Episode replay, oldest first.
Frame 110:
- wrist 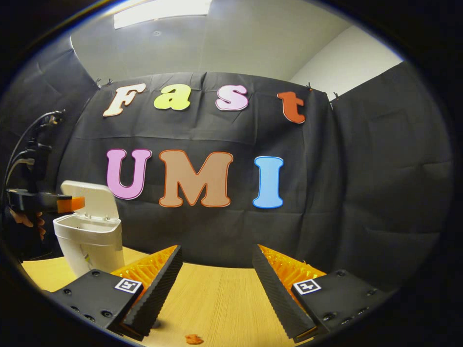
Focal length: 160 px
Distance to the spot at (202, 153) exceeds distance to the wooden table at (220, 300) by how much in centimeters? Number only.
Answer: 39.6
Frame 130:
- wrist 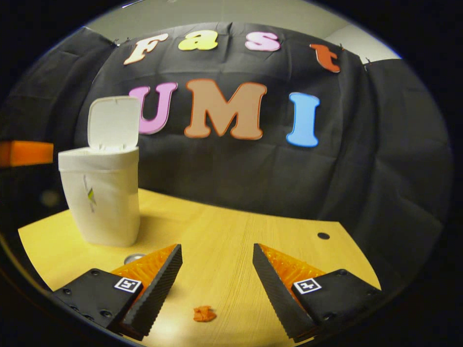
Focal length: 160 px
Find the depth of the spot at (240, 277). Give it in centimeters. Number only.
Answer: 27.6
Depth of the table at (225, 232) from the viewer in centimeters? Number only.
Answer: 46.2
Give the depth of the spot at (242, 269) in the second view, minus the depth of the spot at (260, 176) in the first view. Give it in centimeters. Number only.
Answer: -43.7
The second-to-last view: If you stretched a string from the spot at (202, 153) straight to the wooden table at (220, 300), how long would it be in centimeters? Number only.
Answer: 69.9
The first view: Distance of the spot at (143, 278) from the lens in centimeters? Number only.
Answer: 7.0
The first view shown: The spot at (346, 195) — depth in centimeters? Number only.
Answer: 72.6
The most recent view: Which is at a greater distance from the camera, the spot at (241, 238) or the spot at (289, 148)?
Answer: spot at (289, 148)
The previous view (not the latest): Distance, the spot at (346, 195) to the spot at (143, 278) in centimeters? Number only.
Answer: 96.1
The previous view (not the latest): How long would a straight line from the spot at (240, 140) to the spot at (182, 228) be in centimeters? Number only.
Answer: 54.8
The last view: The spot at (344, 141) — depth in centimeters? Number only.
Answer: 59.5
